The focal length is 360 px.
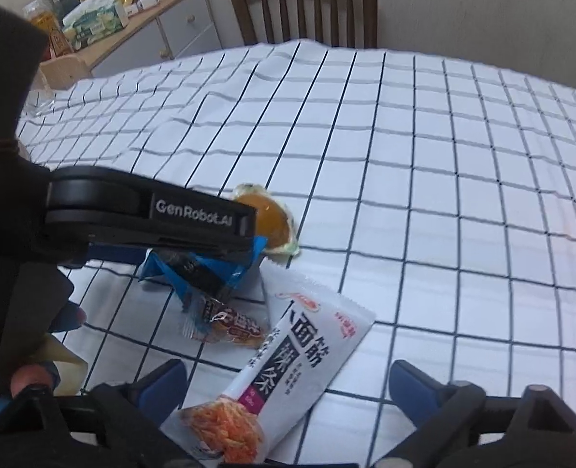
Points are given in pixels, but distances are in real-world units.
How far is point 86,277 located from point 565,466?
1.013 ft

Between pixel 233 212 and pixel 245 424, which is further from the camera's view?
pixel 233 212

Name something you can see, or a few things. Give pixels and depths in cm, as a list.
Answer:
- egg (270,221): 23.2 cm
- sideboard (127,19): 71.1 cm
- small brown sweet (231,329): 19.2 cm
- blue packet (199,272): 19.8 cm

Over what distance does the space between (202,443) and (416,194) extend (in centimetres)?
22.2

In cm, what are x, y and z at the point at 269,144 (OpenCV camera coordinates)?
(-1.7, -8.2, 32.3)

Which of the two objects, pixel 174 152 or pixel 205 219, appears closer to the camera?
pixel 205 219

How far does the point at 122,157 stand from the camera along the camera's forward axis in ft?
1.156

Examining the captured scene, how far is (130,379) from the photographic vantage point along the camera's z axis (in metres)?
0.202

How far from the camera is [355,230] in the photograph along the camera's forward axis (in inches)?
9.77

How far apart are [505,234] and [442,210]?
0.167 ft

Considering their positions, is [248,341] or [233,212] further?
[248,341]

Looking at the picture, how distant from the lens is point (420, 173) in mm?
275

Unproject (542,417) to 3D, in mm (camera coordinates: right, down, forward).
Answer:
(66, 44, 66)

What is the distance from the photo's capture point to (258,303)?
8.66 inches

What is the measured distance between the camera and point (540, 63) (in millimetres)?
843

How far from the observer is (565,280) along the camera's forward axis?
0.196m

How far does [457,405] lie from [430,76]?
1.298 ft

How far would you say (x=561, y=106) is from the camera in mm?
321
